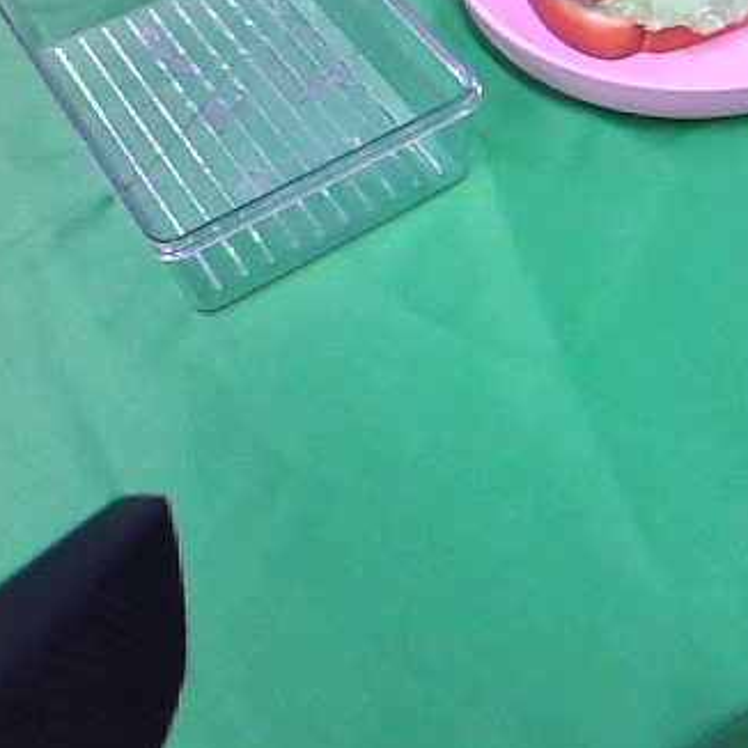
<question>What is the current distance between the fingertips and the tray at 230,92 in cm?</question>
<answer>The fingertips are 40.6 centimetres from the tray at 230,92.</answer>
<question>So how far away from us is the plate at 712,92 in this picture in cm?</question>
<answer>I'd estimate 45.2 centimetres.</answer>
<question>Is the plate at 712,92 sitting left or right of the fingertips?</question>
<answer>Pretty sure it's right.</answer>
